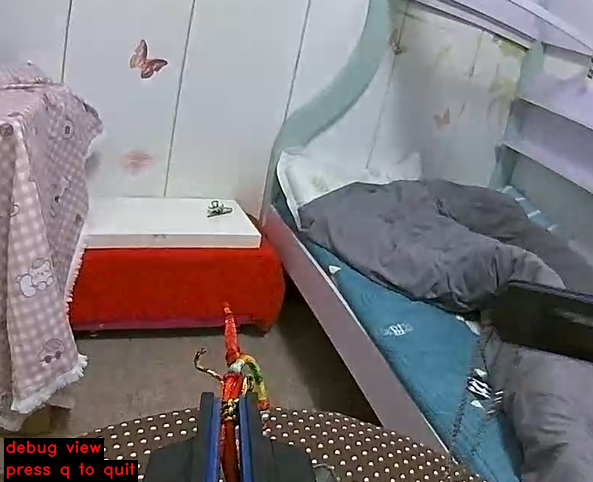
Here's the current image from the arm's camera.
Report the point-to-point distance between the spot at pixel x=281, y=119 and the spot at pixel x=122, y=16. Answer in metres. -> 0.7 meters.
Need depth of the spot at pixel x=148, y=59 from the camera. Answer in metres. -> 1.4 meters.
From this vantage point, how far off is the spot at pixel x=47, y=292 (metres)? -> 0.8 meters.
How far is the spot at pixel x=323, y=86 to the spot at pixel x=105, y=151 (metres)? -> 0.8 meters.
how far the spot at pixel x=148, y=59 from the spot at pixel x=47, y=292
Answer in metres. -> 0.9 meters.
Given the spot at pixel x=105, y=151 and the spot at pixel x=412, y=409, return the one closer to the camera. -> The spot at pixel x=412, y=409.
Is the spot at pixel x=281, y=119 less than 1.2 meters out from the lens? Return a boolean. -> False
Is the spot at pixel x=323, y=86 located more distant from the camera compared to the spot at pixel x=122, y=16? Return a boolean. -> True
